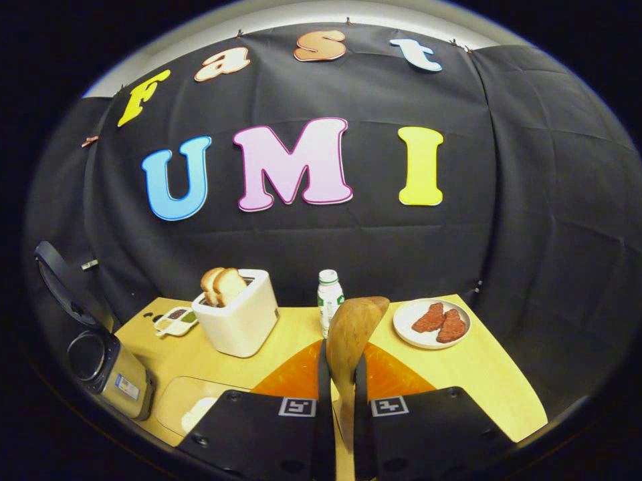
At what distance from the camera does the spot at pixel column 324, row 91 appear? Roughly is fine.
about 22 inches
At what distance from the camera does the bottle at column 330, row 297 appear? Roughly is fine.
about 17 inches
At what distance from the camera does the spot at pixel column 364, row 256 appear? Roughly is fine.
about 28 inches
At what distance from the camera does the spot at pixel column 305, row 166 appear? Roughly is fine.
about 25 inches
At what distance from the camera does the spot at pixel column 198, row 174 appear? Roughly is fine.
about 25 inches
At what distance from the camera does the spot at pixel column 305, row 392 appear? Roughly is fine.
about 3 inches
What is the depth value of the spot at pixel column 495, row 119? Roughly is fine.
about 20 inches
